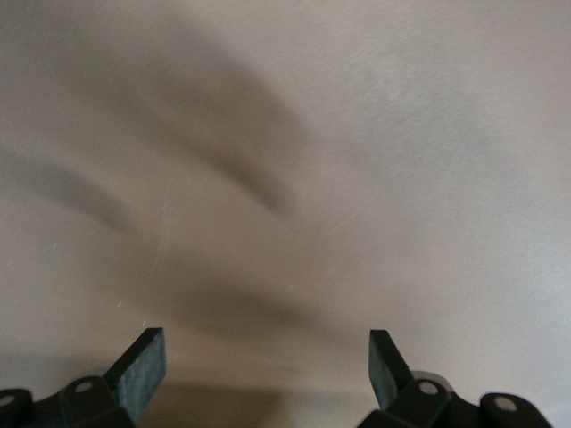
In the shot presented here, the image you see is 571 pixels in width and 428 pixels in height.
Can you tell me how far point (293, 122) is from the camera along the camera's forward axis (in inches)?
6.55

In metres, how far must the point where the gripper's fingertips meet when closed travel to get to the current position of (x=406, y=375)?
0.07

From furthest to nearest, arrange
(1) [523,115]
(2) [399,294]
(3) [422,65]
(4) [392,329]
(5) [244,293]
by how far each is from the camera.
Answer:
(4) [392,329] → (2) [399,294] → (5) [244,293] → (1) [523,115] → (3) [422,65]

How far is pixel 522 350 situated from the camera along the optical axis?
33.8cm

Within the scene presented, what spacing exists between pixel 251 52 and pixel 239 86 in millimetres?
15

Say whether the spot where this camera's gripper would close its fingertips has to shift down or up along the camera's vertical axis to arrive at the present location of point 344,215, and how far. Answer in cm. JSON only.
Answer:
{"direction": "up", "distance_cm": 6.4}

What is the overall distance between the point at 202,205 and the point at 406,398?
0.442 feet

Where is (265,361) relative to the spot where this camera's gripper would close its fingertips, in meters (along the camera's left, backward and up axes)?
(0.009, -0.129, -0.060)

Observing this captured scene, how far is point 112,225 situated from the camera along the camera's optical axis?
0.623 ft

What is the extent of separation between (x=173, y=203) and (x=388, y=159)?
0.387ft

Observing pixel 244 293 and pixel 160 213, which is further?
pixel 244 293

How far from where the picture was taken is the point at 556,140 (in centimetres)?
19.0

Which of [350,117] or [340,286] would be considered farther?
[340,286]

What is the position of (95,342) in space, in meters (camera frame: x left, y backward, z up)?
(0.141, -0.250, -0.091)

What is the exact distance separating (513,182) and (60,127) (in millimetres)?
243

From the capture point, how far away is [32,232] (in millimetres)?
186

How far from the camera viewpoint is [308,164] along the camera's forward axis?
18.1 cm

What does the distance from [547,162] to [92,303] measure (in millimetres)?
294

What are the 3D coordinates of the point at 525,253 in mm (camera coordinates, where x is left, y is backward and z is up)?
(-170, -247, -26)

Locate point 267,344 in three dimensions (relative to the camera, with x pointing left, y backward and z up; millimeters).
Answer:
(17, -278, -102)

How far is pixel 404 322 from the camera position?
0.28 m

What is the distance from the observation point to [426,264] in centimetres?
24.2

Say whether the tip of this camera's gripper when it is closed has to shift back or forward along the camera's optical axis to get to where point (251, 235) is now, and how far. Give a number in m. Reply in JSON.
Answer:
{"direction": "forward", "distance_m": 0.042}

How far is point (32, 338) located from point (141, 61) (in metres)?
0.21

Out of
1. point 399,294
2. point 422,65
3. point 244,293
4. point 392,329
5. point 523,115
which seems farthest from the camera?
point 392,329

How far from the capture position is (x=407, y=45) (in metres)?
0.15
